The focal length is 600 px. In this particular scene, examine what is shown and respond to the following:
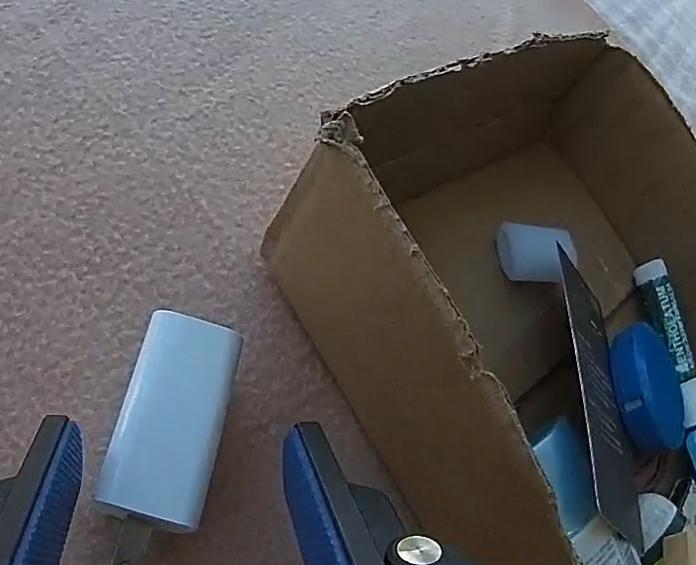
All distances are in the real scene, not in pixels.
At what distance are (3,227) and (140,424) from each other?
0.274ft

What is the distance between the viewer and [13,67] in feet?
0.591

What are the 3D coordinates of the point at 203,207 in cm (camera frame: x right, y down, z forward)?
(-4.6, -2.4, 18.6)

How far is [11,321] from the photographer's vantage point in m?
0.146

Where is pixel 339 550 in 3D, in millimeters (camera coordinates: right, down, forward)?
(1, 39, 83)

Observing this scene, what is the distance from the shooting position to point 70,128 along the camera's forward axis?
179 millimetres

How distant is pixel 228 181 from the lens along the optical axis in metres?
0.194

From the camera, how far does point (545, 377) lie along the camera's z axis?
0.677 ft

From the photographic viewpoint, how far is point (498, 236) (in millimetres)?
217

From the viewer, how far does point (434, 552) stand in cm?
8.2

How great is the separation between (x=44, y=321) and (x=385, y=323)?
0.092m

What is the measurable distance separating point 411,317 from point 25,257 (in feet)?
0.361

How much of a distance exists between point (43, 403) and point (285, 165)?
0.114m

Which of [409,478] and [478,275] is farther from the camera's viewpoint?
[478,275]

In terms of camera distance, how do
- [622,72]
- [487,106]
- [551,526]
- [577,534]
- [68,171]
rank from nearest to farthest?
[551,526] < [577,534] < [68,171] < [487,106] < [622,72]

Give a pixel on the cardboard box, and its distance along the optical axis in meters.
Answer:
(384, 282), 0.134 meters

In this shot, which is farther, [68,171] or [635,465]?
[635,465]

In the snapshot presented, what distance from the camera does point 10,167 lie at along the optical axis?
165mm
